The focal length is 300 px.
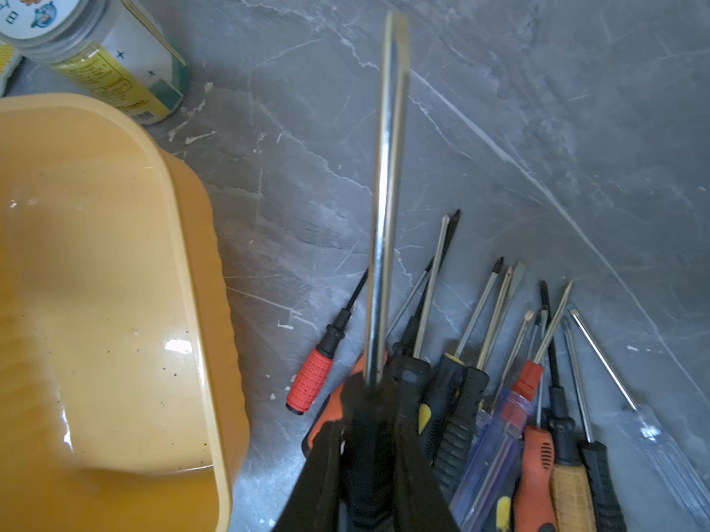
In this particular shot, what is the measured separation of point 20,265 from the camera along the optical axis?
0.676ft

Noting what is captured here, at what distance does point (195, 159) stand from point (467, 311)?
10.10 inches

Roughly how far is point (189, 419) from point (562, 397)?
0.262 m

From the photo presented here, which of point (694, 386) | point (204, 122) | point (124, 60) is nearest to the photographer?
point (694, 386)

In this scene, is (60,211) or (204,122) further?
(204,122)

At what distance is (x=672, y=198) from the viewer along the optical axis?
205 mm

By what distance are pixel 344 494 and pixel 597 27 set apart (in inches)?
12.86

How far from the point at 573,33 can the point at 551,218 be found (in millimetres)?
137

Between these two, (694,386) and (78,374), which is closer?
(694,386)

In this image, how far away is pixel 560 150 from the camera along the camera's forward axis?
0.718 ft

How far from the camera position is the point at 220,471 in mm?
160

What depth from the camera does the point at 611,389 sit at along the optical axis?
197mm

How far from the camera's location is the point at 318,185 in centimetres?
24.1

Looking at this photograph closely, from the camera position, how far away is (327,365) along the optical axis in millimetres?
211

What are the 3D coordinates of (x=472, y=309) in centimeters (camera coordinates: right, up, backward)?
(8.5, -2.9, -21.5)

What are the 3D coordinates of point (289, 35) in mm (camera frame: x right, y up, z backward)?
(-58, 190, -264)

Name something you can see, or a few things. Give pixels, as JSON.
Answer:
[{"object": "screwdriver", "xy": [387, 207]}]

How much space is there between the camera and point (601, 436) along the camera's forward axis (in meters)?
0.194
